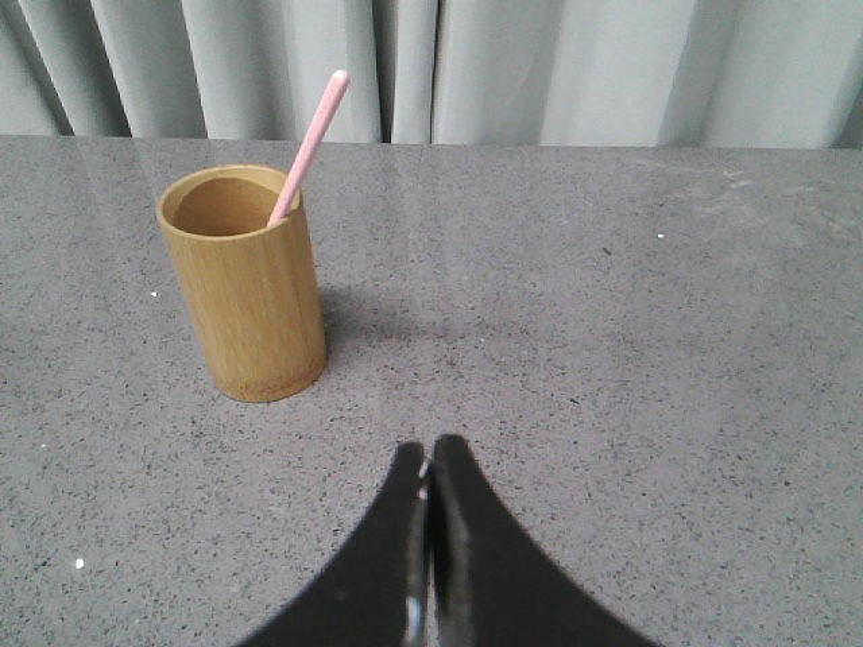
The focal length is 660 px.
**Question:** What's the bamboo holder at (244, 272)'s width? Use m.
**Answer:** 0.075 metres wide.

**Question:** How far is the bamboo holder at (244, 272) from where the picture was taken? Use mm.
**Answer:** Looks like 355 millimetres.

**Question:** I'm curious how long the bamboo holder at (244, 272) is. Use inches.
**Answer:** Looks like 5.8 inches.

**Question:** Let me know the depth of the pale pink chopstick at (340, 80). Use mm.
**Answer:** Maybe 293 millimetres.

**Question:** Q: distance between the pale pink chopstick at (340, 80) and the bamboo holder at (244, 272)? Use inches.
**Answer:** Just about 4.7 inches.

